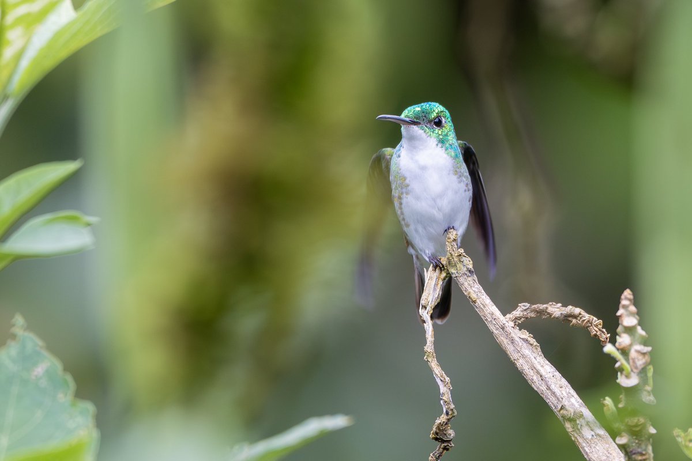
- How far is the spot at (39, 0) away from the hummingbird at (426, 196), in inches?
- 6.8 inches.
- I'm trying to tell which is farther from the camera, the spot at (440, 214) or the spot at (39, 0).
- The spot at (440, 214).
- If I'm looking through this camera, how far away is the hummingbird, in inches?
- 15.0 inches.
